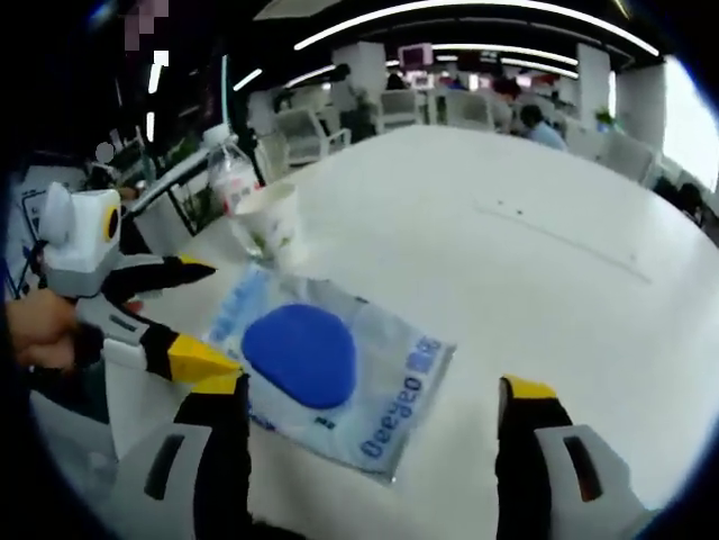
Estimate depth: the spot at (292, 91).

340.7 centimetres

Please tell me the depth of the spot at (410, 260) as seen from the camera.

24.2 centimetres

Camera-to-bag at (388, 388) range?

14.0 centimetres

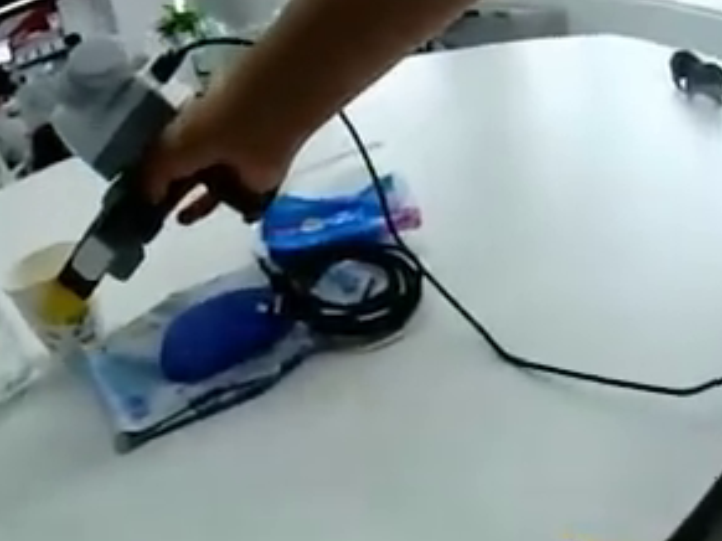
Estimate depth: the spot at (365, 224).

43.4 centimetres

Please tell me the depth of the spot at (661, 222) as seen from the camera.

46.4 centimetres

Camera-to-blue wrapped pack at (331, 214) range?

45.8 centimetres

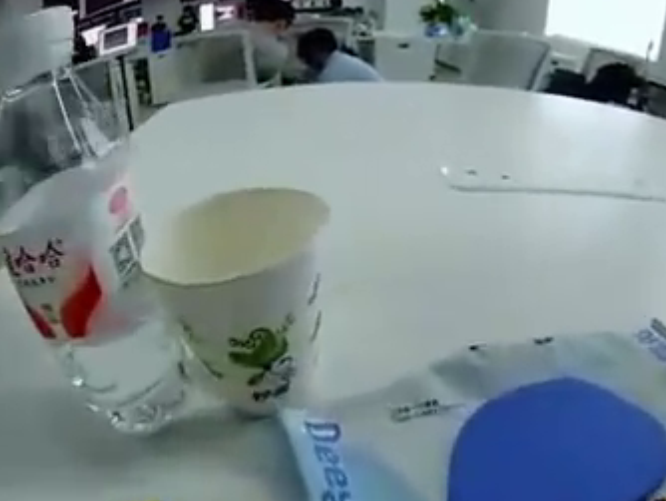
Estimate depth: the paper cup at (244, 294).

13.5 centimetres

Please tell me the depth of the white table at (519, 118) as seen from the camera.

63.1 centimetres

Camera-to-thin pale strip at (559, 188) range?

38.4 centimetres

